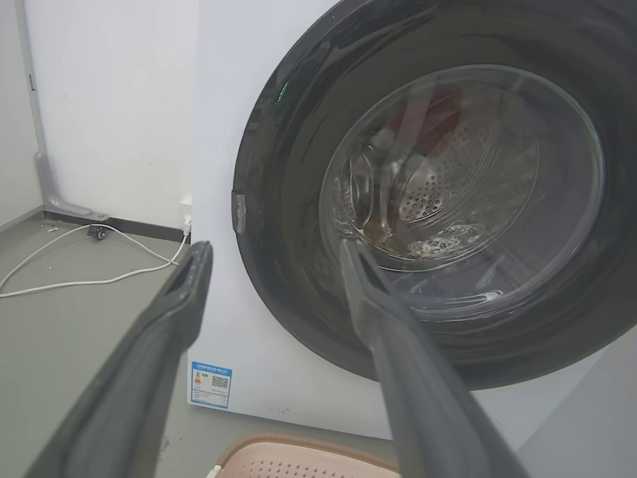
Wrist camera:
Measured in 3D, the distance from the surface at (239, 446) to the surface at (616, 142) is 557 millimetres.
The estimated distance from the surface at (6, 251) to the surface at (131, 138) is 533 millimetres.
The nearer to the camera, of the surface at (34, 297) and the surface at (131, 138), is the surface at (34, 297).
Going straight from the surface at (346, 16) to the surface at (34, 297) covers 987 millimetres.
The camera is separated from the surface at (6, 251) by 894 millimetres.
The surface at (239, 446) sits 433 millimetres from the camera.
